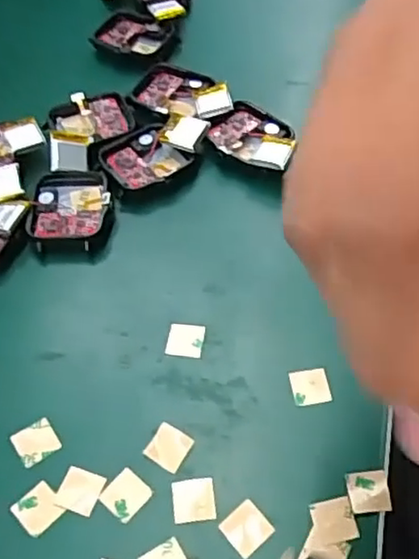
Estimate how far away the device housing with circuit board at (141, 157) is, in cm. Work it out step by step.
Opposite edges: (122, 190), (195, 153)
True size ≈ 4.2 cm
Size in the image = √((195 − 122)² + (190 − 153)²) = 82 px
Focal length ≈ 650 px
Depth = focal length × true size ÷ size in the image = 650 × 4.2 ÷ 82 = 33.3 cm
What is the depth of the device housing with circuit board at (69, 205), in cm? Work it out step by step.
Opposite edges: (33, 206), (111, 205)
True size ≈ 3.8 cm
Size in the image = √((111 − 33)² + (206 − 205)²) = 78 px
Depth = focal length × true size ÷ size in the image = 650 × 3.8 ÷ 78 = 31.7 cm
